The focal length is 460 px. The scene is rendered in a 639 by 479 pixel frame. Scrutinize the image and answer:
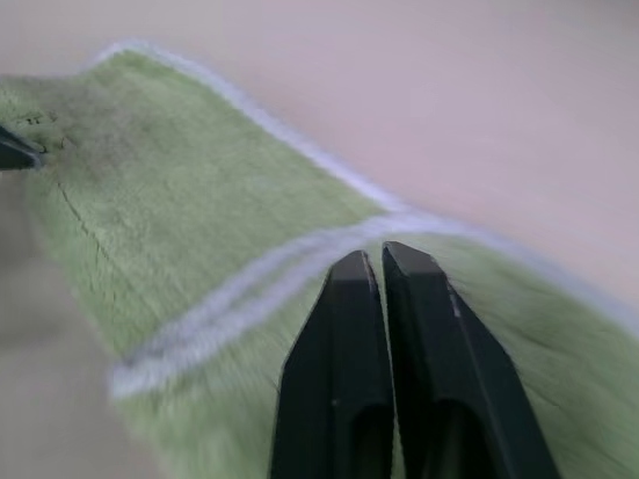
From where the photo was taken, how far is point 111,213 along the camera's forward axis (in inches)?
7.53

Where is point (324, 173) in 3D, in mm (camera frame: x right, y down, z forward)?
(2, -29, 204)

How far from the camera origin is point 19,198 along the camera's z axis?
20.4 cm

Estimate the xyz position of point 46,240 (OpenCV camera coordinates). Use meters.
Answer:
(-0.112, 0.000, 0.189)

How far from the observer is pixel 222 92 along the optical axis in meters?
0.252

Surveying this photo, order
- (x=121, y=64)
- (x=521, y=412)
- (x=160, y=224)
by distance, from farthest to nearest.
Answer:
1. (x=121, y=64)
2. (x=160, y=224)
3. (x=521, y=412)

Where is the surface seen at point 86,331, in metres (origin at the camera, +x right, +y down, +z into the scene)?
(-0.082, 0.032, 0.162)

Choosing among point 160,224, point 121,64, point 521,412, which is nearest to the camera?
point 521,412

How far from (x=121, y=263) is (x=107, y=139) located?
7.8 cm

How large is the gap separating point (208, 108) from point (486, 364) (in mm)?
212

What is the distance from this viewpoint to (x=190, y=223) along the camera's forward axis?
18.5 centimetres

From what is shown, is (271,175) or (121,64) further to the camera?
(121,64)

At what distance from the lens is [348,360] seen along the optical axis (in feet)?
0.207

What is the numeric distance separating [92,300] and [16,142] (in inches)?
2.56

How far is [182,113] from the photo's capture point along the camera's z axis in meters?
0.236

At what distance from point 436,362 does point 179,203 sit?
0.505 feet

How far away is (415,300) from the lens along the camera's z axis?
71 millimetres

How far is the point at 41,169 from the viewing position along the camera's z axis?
209 millimetres

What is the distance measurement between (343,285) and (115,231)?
138mm

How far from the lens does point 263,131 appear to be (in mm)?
228

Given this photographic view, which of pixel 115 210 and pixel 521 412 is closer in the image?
pixel 521 412

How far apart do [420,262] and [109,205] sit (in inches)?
6.09

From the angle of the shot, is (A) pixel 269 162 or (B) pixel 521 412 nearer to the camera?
(B) pixel 521 412
